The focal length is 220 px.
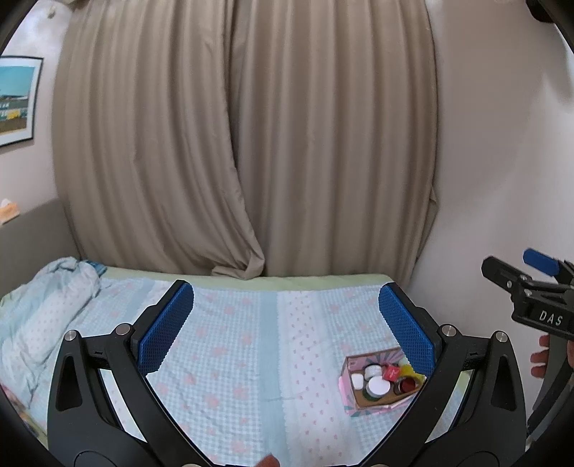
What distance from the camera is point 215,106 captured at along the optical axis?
75.4 cm

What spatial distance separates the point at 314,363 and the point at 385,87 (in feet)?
3.761

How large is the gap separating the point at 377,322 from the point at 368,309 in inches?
3.08

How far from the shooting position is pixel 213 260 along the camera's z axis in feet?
3.461

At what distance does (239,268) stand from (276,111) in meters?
0.749

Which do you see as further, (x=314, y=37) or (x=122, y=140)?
(x=122, y=140)

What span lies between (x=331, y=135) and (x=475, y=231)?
0.727m

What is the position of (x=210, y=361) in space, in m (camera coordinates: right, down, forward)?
(-0.251, 0.460, 0.579)

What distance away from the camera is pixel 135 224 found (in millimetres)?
939

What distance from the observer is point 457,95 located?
64.2 centimetres

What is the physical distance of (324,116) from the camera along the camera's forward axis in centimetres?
84.2

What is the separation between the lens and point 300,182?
0.961 m

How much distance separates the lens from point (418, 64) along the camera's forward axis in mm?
729

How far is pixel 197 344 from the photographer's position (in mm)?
638

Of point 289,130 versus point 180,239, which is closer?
point 289,130

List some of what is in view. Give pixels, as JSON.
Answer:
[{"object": "crumpled blanket", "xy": [42, 315]}]

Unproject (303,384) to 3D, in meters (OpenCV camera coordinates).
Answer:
(0.050, 0.493, 0.526)

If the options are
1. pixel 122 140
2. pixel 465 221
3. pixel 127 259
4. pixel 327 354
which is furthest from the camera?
pixel 127 259
